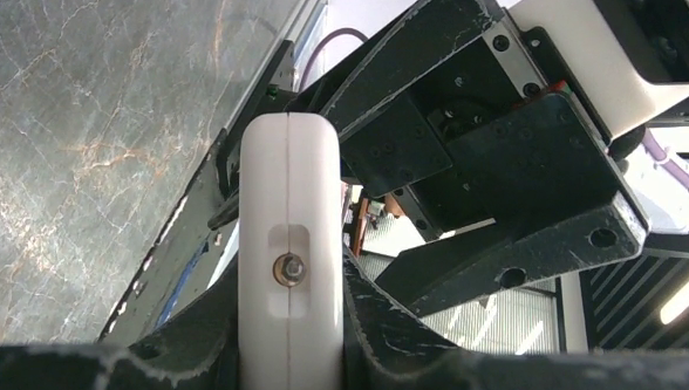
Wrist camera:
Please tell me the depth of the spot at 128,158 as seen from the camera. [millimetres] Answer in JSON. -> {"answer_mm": 265}
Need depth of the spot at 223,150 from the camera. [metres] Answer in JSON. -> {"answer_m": 0.41}
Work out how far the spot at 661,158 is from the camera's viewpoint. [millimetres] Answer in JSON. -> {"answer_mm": 394}
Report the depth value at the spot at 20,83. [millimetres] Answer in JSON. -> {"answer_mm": 177}
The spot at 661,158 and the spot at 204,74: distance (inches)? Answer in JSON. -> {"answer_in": 13}
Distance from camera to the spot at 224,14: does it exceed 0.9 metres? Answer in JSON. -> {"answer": false}
